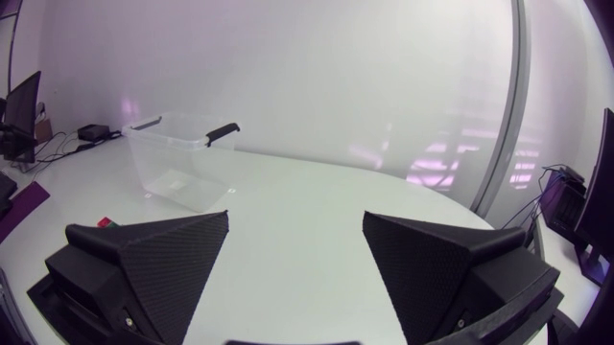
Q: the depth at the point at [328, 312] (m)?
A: 0.267 m
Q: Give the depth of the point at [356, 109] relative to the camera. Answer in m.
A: 0.698 m
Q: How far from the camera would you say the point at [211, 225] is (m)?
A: 0.082 m
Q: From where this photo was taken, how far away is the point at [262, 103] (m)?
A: 0.733 m
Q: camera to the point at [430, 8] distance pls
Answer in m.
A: 0.499 m
